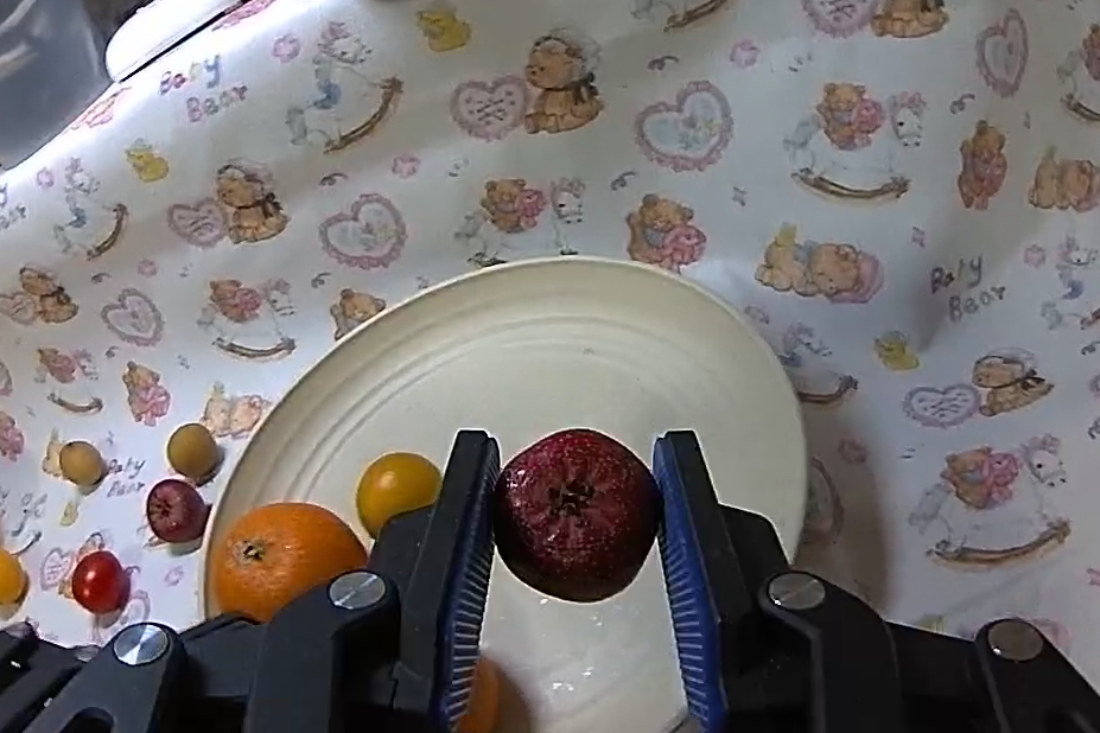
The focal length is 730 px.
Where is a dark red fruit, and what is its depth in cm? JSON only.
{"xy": [578, 504], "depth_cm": 11.0}
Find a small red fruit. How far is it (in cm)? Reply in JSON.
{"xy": [97, 585], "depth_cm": 23.0}
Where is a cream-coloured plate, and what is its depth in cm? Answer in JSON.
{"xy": [526, 350], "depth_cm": 26.6}
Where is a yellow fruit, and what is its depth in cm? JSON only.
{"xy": [400, 483], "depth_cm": 20.9}
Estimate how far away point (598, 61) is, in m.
0.252
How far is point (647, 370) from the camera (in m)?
0.240
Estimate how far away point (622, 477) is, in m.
0.113
